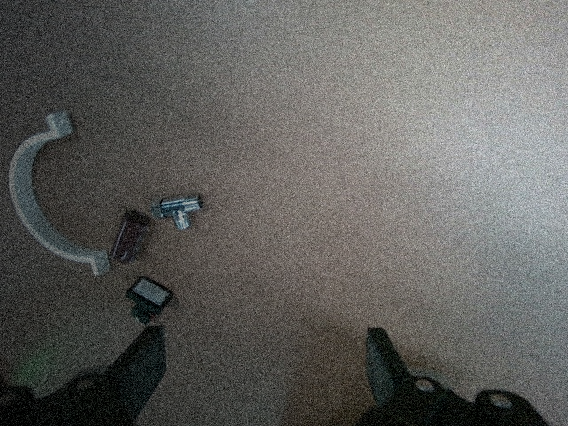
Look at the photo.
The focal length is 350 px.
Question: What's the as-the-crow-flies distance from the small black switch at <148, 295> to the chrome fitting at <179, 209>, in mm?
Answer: 125

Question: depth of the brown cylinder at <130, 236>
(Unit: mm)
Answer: 408

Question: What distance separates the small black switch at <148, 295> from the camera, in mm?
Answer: 431

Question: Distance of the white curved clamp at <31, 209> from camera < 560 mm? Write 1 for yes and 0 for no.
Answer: 1

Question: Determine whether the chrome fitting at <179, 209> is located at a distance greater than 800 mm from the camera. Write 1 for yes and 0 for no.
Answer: 0

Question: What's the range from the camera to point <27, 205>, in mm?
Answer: 424

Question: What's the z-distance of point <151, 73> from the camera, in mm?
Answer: 364

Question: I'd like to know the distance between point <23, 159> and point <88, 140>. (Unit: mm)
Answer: 82

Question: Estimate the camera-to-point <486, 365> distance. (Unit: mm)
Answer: 424

